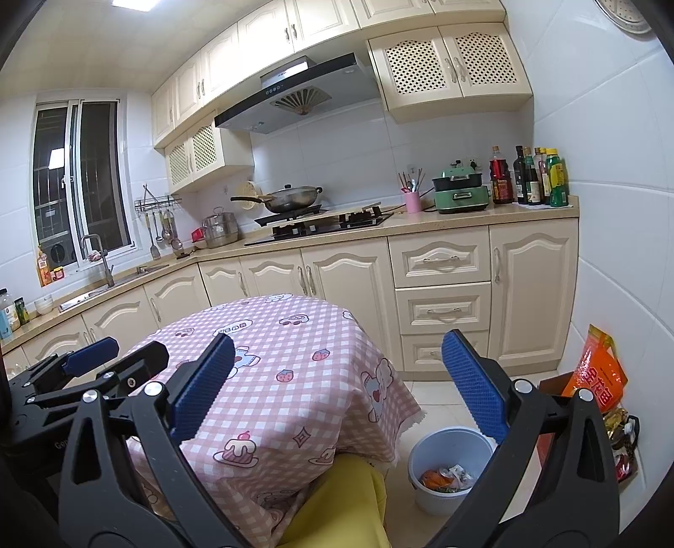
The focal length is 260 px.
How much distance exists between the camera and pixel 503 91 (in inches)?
32.90

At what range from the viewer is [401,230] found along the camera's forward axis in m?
0.97

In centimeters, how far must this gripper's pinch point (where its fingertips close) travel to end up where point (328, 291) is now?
105.2

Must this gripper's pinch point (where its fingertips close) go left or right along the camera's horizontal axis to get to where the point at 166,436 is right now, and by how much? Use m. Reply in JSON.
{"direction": "left", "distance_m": 0.050}

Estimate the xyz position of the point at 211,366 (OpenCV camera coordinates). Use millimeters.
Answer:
(-51, 43, 88)

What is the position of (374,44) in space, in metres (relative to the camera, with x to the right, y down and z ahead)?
(0.175, -1.073, 0.970)

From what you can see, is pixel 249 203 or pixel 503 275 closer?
pixel 503 275

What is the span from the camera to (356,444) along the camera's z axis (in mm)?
365

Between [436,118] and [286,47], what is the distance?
0.92 metres

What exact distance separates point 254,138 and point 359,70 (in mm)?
1070

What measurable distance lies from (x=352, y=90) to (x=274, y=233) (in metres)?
0.95

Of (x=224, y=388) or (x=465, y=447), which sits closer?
(x=224, y=388)

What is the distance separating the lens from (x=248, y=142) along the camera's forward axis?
1.73 m

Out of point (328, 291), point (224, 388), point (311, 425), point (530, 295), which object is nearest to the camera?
point (311, 425)

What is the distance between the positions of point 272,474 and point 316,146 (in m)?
1.67

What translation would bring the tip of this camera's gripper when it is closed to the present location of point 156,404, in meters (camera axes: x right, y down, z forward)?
(-0.061, 0.011, -0.070)

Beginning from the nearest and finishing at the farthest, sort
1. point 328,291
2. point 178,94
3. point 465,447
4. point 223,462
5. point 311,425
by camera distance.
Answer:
point 223,462 → point 311,425 → point 465,447 → point 328,291 → point 178,94

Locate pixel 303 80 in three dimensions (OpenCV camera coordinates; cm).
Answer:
(-16.6, -83.7, 100.6)

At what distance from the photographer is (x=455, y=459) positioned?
0.59m

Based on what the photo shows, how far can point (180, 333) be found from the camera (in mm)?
537

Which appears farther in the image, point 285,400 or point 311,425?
point 285,400

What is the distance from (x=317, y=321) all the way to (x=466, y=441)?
0.60 meters

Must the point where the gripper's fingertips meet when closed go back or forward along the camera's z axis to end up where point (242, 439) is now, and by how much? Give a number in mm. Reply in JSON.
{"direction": "forward", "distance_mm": 90}

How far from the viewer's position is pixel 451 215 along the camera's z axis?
95.9cm

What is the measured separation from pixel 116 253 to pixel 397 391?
6.551 feet

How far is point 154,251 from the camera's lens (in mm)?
1674

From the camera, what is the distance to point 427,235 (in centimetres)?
94.1
